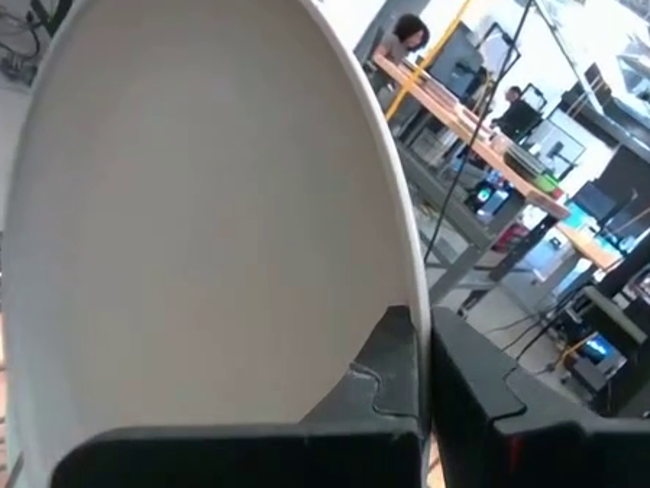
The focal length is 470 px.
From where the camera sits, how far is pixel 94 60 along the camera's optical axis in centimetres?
17.8

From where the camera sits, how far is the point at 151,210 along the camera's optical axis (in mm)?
179

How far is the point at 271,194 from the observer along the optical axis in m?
0.143

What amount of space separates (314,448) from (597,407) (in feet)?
1.936

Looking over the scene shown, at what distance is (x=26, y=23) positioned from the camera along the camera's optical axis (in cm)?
266.2

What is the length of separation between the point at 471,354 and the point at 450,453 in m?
0.017

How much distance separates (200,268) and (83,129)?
0.074 metres

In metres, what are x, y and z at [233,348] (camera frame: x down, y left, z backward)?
(0.035, 0.030, -0.160)

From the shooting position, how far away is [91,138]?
0.188 m

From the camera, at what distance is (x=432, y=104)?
2.418 metres

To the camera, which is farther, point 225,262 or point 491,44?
point 491,44

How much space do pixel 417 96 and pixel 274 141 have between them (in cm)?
252.3

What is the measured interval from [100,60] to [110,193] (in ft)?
0.157

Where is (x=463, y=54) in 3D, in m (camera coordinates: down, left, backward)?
(-1.678, -1.232, -4.049)

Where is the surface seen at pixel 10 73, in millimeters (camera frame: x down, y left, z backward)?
(-806, 1472, -2388)

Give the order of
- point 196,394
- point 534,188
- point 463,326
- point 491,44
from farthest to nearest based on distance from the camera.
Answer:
point 491,44, point 534,188, point 196,394, point 463,326

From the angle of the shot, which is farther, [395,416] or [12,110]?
[12,110]

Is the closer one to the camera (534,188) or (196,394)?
(196,394)

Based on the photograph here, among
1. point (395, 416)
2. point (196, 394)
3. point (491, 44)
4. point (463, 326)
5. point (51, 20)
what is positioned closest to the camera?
point (395, 416)

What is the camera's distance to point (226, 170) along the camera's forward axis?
0.507 feet

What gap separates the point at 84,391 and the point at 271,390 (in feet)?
0.299

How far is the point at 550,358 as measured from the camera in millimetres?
3261

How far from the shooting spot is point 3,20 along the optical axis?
102.16 inches
